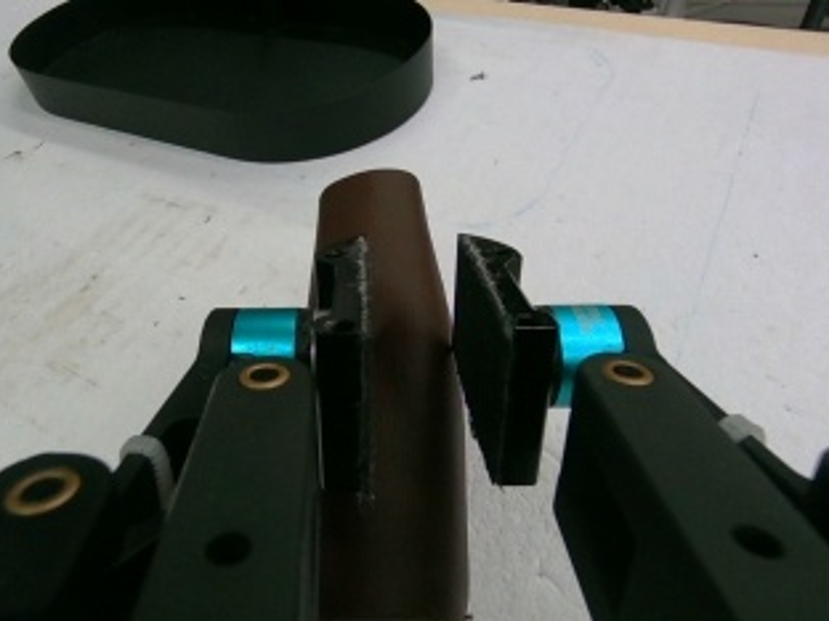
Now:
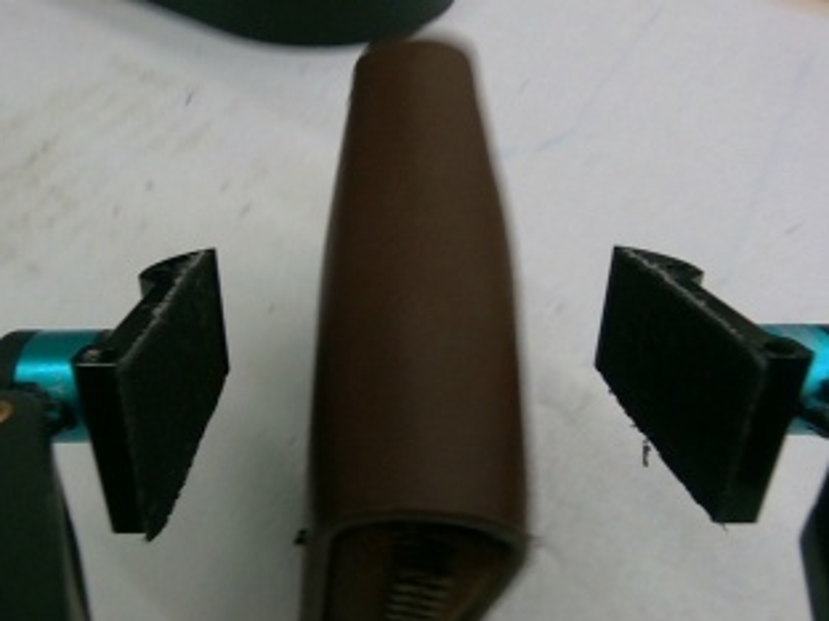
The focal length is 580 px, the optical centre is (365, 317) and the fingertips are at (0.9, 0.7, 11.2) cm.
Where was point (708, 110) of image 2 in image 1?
[666, 157]
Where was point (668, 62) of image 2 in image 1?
[626, 119]
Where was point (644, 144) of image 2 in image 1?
[610, 197]
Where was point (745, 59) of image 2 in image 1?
[696, 106]
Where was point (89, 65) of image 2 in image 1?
[124, 201]
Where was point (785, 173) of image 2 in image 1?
[744, 205]
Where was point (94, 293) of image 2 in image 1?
[143, 398]
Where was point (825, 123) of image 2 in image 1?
[778, 152]
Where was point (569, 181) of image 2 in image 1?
[545, 241]
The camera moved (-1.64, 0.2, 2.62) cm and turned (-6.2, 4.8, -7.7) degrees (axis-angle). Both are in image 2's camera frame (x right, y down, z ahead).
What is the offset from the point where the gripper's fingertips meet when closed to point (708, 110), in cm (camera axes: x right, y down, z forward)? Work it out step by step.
In image 1: (666, 157)
Lens distortion: small
Corrected for the turn = (666, 157) rotated by (6.2, -4.8, 7.7) degrees = (638, 134)
Disparity in x = 638 - 708 = -70 px
Pixels from centre = 638 - 365 = 273 px
Depth = (focal length × move right - pixels from centre × move ahead) / disparity = (580 × (-1.64) - 273 × 2.62) / (-70) = (-951.2 - 715.26) / (-70) = -1666.46 / (-70) = 23.8 cm
Right of the camera ≈ 14.2 cm
Down from the camera ≈ -8.7 cm
From the fingertips = (right, down, depth) - fingertips = (14.2, -8.7, 23.8) - (0.9, 0.7, 11.2) = (13.3, -9.4, 12.6) cm
Would closing now pinch that exact spot? no
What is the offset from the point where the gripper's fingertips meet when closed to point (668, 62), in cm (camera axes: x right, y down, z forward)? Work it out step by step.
In image 1: (626, 119)
Lens distortion: small
Corrected for the turn = (626, 119) rotated by (6.2, -4.8, 7.7) degrees = (607, 89)
Disparity in x = 607 - 668 = -61 px
Pixels from centre = 607 - 365 = 242 px
Depth = (focal length × move right - pixels from centre × move ahead) / disparity = (580 × (-1.64) - 242 × 2.62) / (-61) = (-951.2 - 634.04) / (-61) = -1585.24 / (-61) = 26.0 cm
Right of the camera ≈ 13.8 cm
Down from the camera ≈ -11.6 cm
From the fingertips = (right, down, depth) - fingertips = (13.8, -11.6, 26.0) - (0.9, 0.7, 11.2) = (12.9, -12.3, 14.8) cm
Would closing now pinch that exact spot? no
